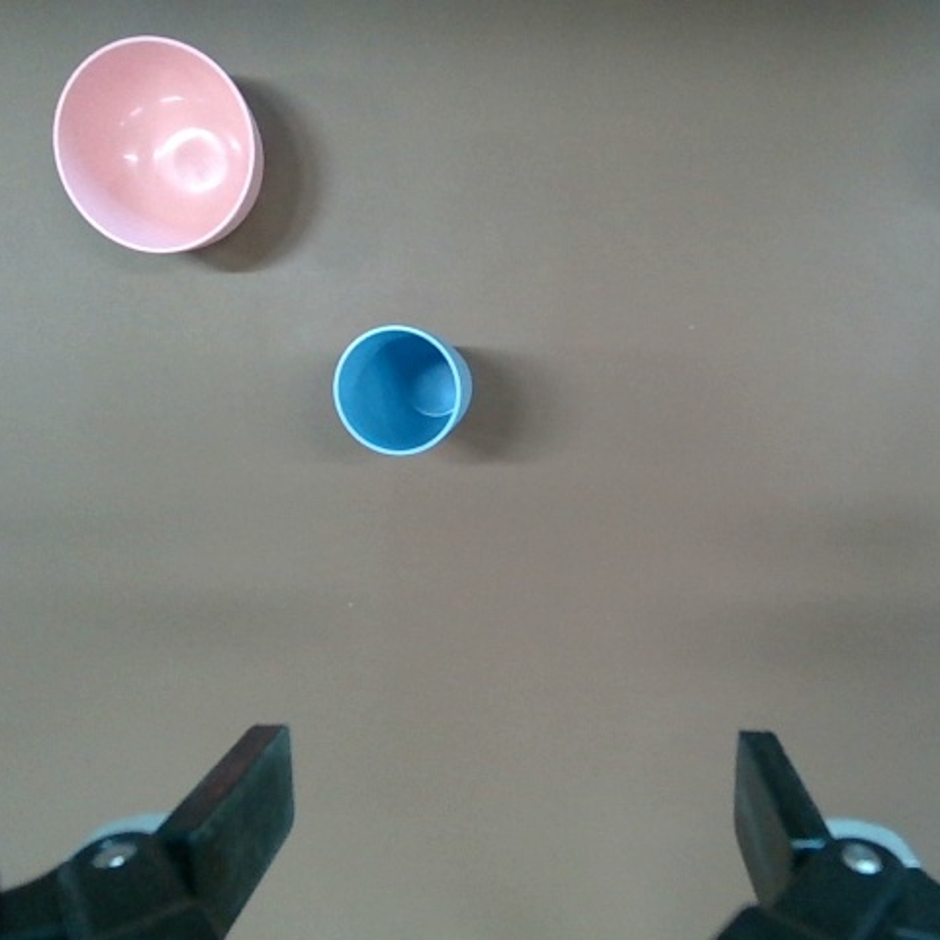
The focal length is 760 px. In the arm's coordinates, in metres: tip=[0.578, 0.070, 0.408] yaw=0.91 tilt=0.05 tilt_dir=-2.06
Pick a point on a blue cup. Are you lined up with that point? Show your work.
Blue cup: pixel (402, 382)
Going straight down, the gripper lands at: (580, 484)
Error right in the picture ≈ -0.129 m
Error up in the picture ≈ 0.077 m
Picture right, in the arm's axes = (cos(yaw), sin(yaw)) = (cos(0.91), sin(0.91)) = (0.614, 0.790)
Picture up, in the arm's axes = (-sin(yaw), cos(yaw)) = (-0.790, 0.614)
Move = error right · picture right + error up · picture up = -0.129 · (0.614, 0.790) + 0.077 · (-0.790, 0.614) = (-0.140, -0.055) m
New position = tip + move = (0.578, 0.070) + (-0.140, -0.055) = (0.438, 0.015) m
Length of the move = √((-0.140)² + (-0.055)²) = 0.150 m
Lined up (within 0.02 m)? 0.150 ≥ 0.02, so no
